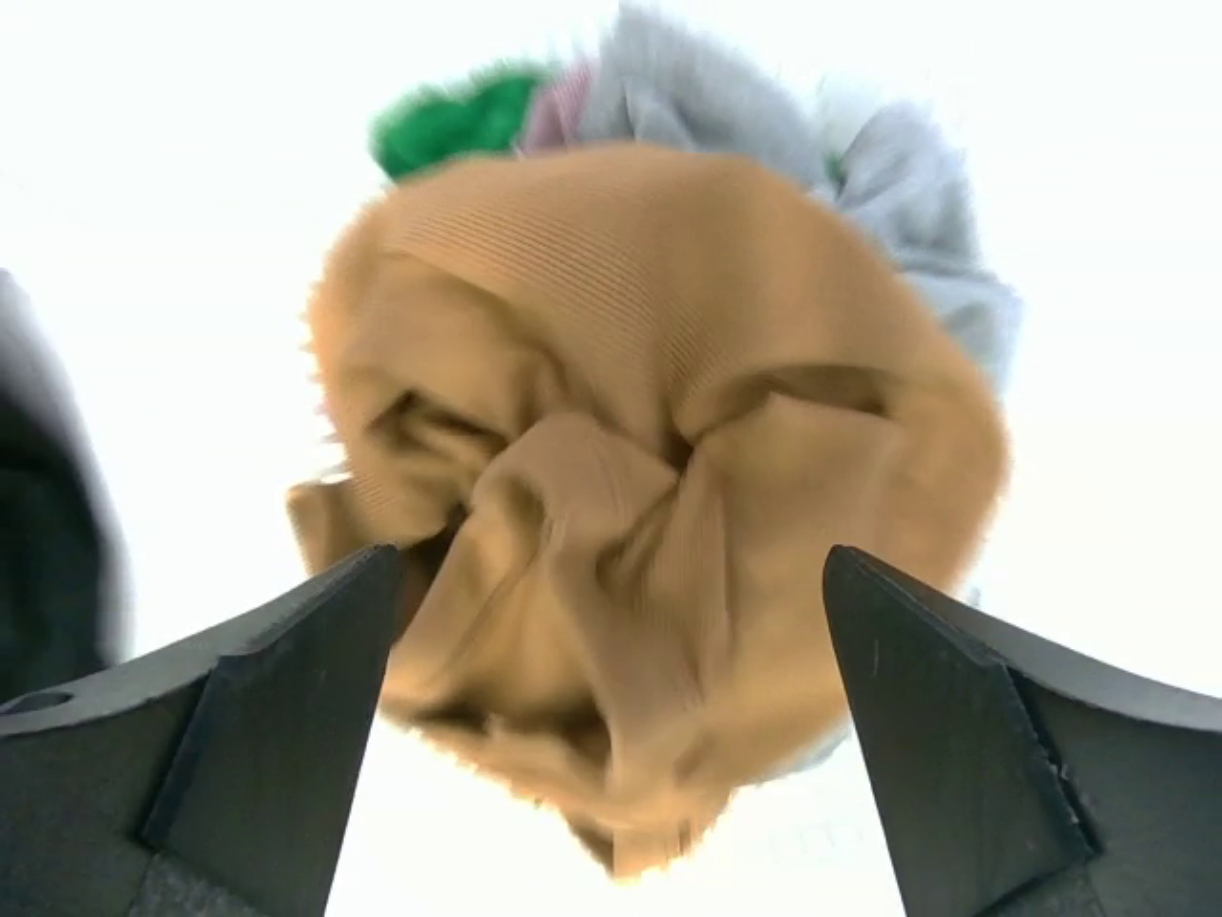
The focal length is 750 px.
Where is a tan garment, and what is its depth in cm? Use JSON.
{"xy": [625, 354], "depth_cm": 18.3}
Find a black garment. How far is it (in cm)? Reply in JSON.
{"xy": [52, 539], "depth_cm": 32.9}
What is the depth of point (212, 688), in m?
0.082
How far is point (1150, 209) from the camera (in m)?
0.319
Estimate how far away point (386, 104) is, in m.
0.327
